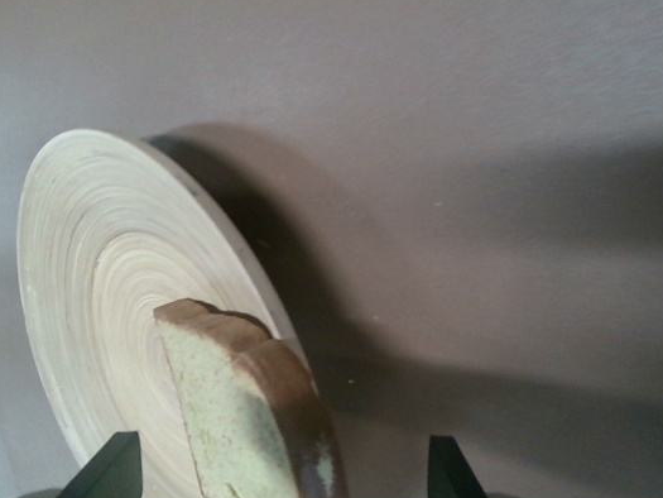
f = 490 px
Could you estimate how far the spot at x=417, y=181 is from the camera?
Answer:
approximately 18.5 cm
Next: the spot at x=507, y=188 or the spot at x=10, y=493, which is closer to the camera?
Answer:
the spot at x=507, y=188
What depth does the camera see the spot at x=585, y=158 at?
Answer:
approximately 14.8 cm
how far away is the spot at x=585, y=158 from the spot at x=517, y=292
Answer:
approximately 4.9 cm
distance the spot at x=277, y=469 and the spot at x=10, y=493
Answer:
approximately 81.8 cm
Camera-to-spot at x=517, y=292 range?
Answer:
approximately 17.0 cm
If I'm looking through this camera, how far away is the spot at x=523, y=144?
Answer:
approximately 15.9 cm
